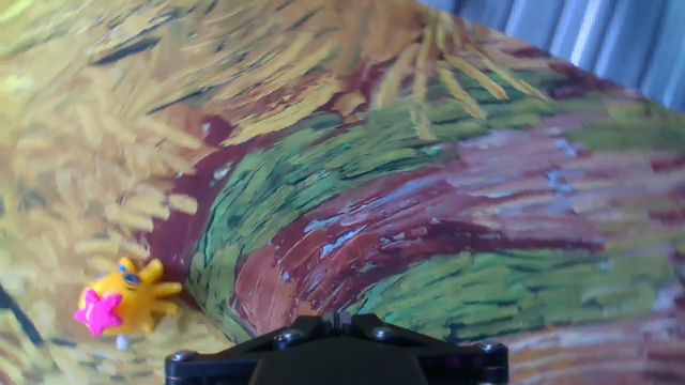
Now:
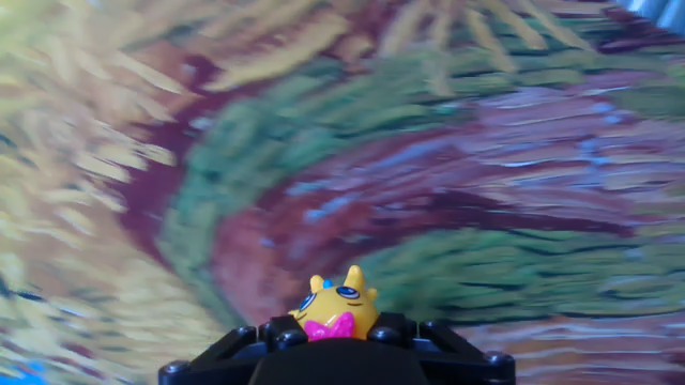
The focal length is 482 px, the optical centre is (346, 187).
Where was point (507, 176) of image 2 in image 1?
[492, 206]
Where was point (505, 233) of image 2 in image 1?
[496, 255]
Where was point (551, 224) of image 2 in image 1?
[533, 244]
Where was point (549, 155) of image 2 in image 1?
[525, 185]
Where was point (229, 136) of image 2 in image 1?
[247, 184]
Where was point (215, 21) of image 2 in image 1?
[232, 86]
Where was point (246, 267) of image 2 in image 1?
[266, 302]
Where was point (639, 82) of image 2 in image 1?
[592, 121]
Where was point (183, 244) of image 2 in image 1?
[207, 284]
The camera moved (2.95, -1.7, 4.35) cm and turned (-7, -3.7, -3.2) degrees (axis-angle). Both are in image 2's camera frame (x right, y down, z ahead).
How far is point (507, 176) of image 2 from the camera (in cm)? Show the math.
In image 1: (492, 206)
Lens distortion: small
With the camera's turn undone = (492, 206) rotated by (7, 3.7, 3.2) degrees = (527, 156)
Shift in x = 527 − 507 = 20 px
Pixels from centre = 527 − 346 = 181 px
Depth = (focal length × move right − pixels from centre × move ahead) / shift = (482 × 2.95 − 181 × 4.35) / 20 = (1421.9 − 787.35) / 20 = 634.55 / 20 = 31.7 cm
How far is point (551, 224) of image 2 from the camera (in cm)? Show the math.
In image 1: (533, 244)
Lens distortion: small
With the camera's turn undone = (533, 244) rotated by (7, 3.7, 3.2) degrees = (566, 197)
Shift in y = 197 − 224 = -27 px
Pixels from centre = 197 − 187 = 10 px
Depth = (focal length × move down − pixels from centre × move ahead) / shift = (482 × (-1.7) − 10 × 4.35) / (-27) = (-819.4 − 43.5) / (-27) = -862.9 / (-27) = 32.0 cm
